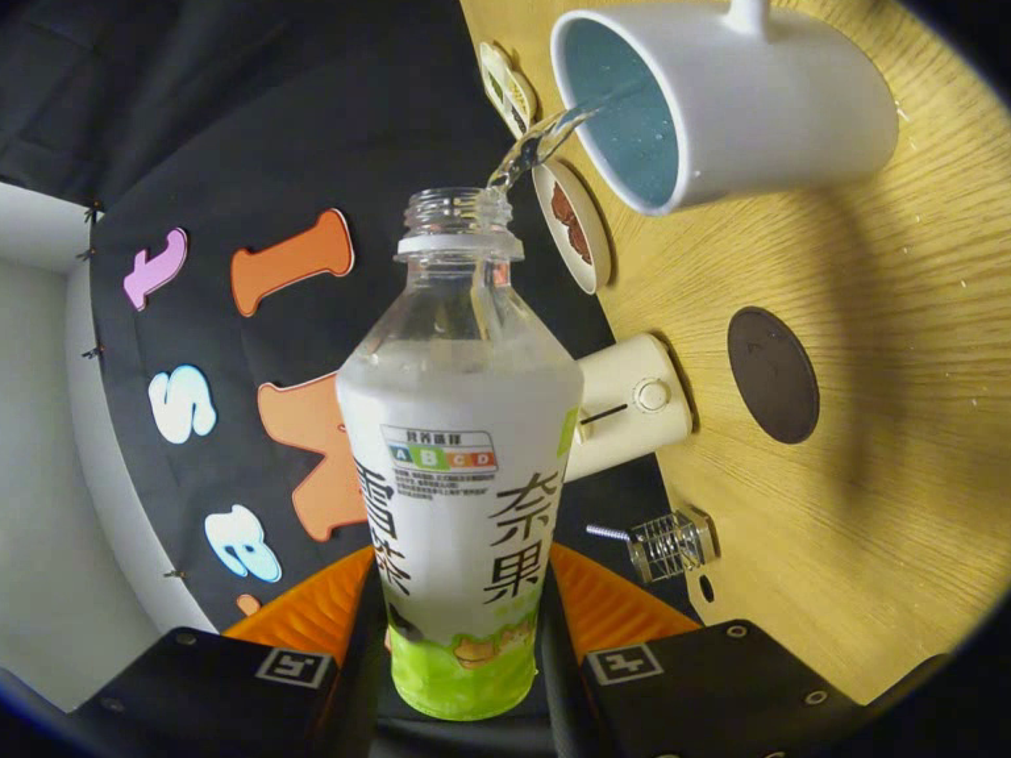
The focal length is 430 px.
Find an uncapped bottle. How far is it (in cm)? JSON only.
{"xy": [458, 455], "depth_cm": 8.2}
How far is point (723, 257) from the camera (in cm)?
23.5
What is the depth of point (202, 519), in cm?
87.6
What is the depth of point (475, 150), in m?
0.701
